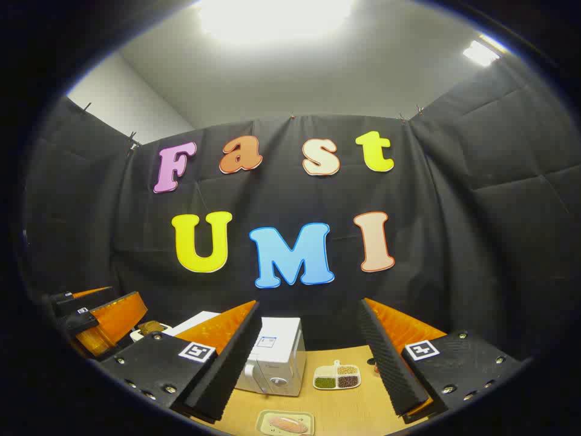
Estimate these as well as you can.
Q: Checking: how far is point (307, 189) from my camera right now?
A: Roughly 84.3 cm.
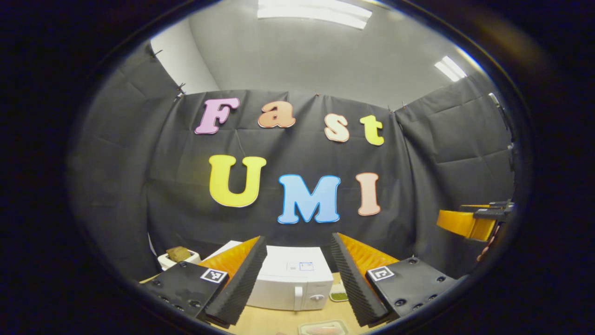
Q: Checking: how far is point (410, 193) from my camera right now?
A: Roughly 83.8 cm.
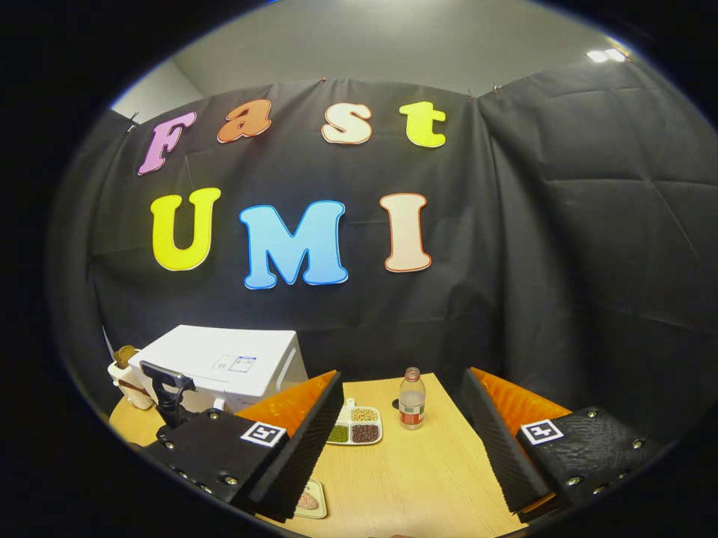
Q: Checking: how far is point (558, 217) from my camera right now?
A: Roughly 47.7 cm.
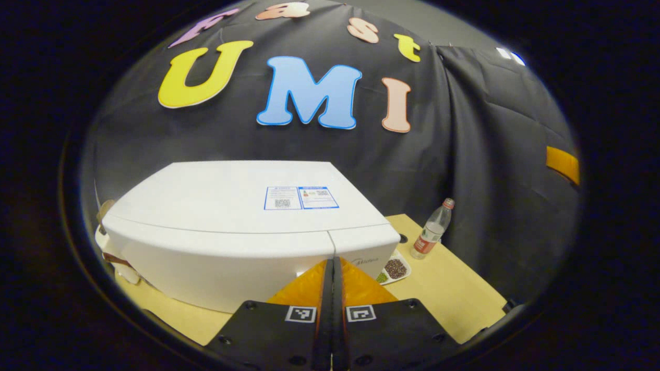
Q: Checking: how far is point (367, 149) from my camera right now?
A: Roughly 66.3 cm.
